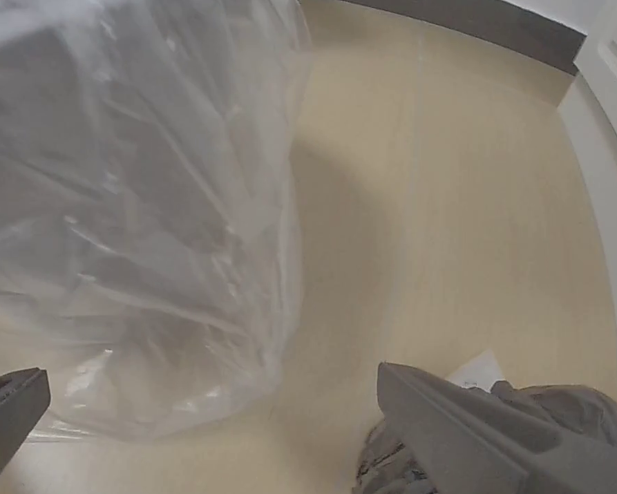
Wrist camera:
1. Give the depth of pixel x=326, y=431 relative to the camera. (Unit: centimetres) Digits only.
23.9
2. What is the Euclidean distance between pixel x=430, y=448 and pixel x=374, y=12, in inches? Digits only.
31.9
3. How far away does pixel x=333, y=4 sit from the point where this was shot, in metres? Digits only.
0.670
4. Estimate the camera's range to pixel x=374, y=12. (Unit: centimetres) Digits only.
67.6
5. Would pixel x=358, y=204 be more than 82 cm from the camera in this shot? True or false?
False
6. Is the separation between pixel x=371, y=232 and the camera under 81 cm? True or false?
True
